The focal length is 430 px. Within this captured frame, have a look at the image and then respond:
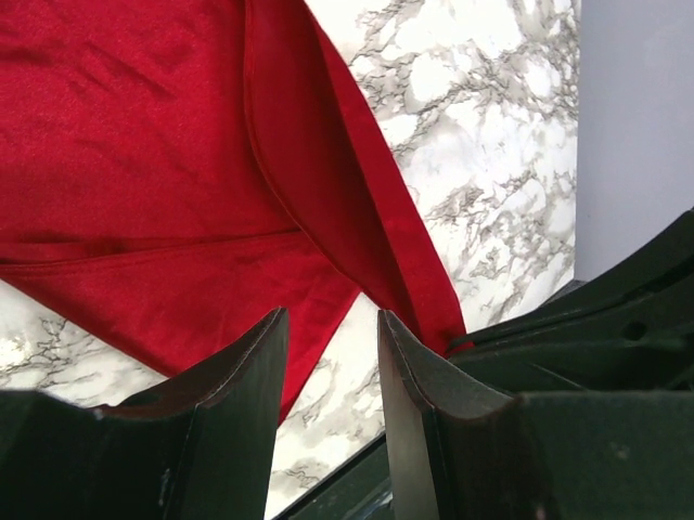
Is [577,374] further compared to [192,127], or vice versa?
[192,127]

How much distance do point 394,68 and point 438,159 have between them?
0.104m

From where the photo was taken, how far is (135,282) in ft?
0.791

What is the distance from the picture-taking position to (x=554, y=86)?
595mm

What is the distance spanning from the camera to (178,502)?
0.201ft

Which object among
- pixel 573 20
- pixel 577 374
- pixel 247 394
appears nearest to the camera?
pixel 247 394

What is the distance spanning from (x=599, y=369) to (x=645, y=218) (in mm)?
619

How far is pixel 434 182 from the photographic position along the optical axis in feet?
1.422

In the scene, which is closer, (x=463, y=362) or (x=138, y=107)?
(x=463, y=362)

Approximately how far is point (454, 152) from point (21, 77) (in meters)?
0.369

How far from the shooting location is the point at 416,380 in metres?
0.084

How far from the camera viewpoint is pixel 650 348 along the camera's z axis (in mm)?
164

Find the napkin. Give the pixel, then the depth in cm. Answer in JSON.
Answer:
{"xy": [141, 140], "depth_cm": 23.9}

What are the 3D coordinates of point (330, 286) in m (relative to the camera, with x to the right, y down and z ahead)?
(-0.016, 0.017, 0.338)

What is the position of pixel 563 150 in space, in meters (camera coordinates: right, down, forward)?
(0.327, -0.177, 0.645)

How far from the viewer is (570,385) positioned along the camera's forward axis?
189 mm

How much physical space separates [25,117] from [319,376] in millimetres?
264

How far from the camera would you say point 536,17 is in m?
0.535
